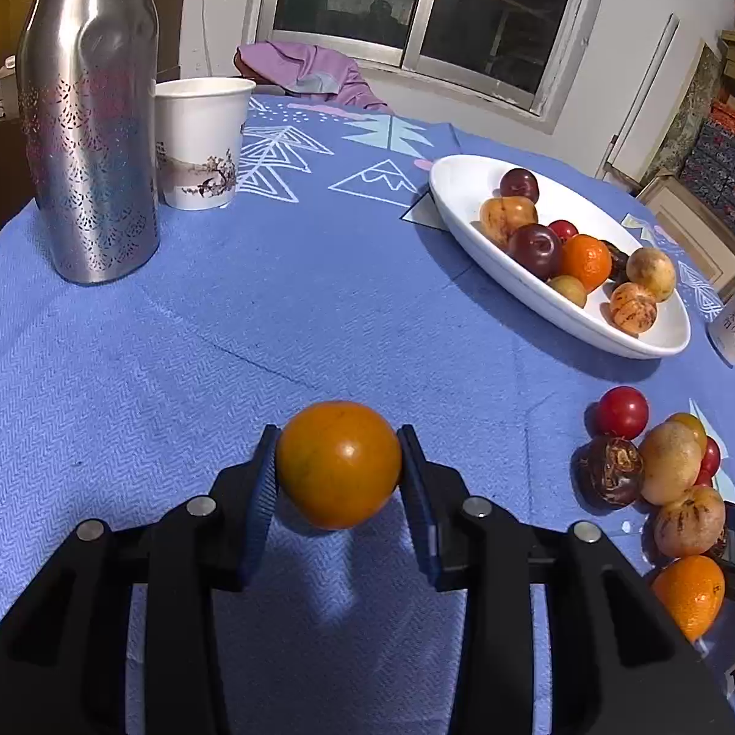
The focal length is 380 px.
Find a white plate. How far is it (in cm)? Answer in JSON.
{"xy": [463, 180], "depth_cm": 29.6}
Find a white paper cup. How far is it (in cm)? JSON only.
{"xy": [199, 116], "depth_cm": 17.9}
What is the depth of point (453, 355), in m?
0.18
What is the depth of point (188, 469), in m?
0.12
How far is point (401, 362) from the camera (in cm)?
17.6
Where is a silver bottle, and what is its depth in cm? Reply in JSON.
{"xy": [100, 182], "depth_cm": 13.8}
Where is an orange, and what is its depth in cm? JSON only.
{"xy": [338, 452], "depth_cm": 9.5}
